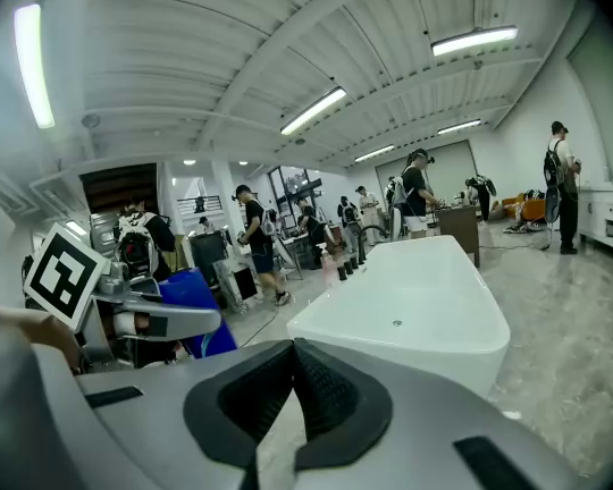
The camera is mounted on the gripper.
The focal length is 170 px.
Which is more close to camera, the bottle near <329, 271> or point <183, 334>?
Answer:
point <183, 334>
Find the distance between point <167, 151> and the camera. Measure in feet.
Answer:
6.5 feet
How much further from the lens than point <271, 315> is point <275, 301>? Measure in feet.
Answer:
1.4 feet
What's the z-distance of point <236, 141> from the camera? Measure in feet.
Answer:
9.3 feet
